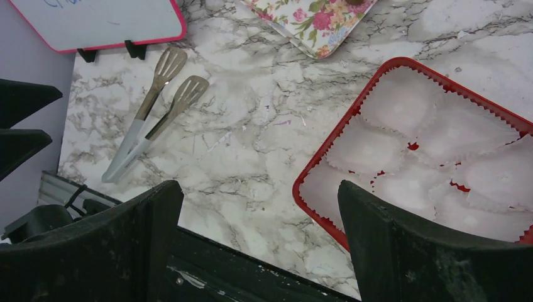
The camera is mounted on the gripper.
Looking at this frame, how far are the fingertips from the floral tray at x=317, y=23?
It's 28.4 cm.
Is the red box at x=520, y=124 on the gripper's right or left side?
The red box? right.
After going 20 cm forward, am I still short of the red box? Return a boolean.
False
